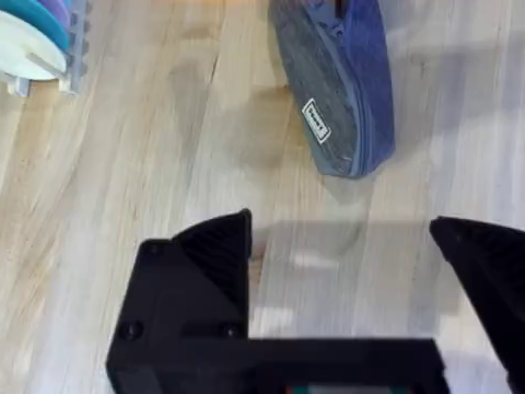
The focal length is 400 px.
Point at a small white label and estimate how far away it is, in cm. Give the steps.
Position in the image: (319, 129)
Edges: (306, 104), (326, 139)
Size in pixels = sqrt((326 - 306)^2 + (139 - 104)^2) = 40 px
Real size: about 3.7 cm
Depth = focal length * real size / size in pixels = 400 * 3.7 / 40 = 37.0 cm
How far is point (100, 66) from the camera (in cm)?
46.0
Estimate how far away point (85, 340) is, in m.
0.414
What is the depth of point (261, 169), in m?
0.403
